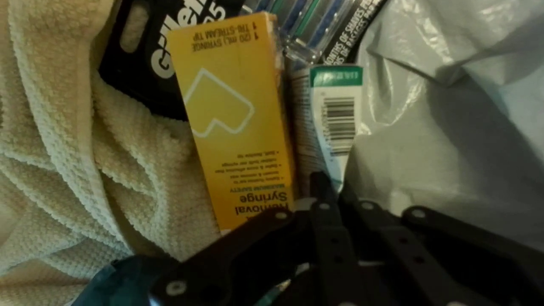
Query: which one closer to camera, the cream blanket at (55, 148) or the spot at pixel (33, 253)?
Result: The cream blanket at (55, 148).
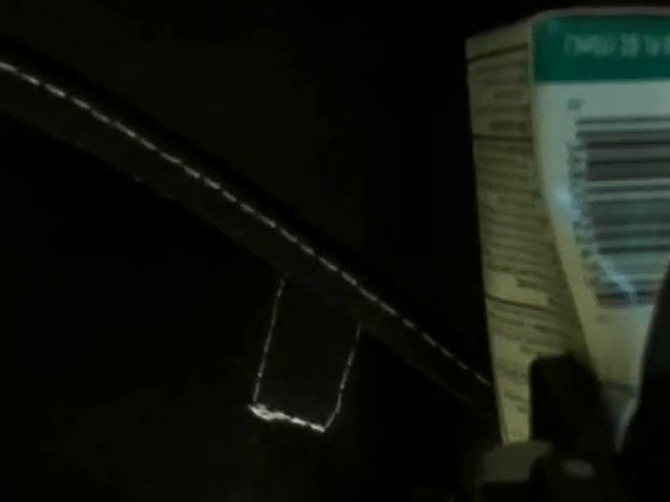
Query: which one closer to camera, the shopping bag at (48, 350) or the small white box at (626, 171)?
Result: The small white box.
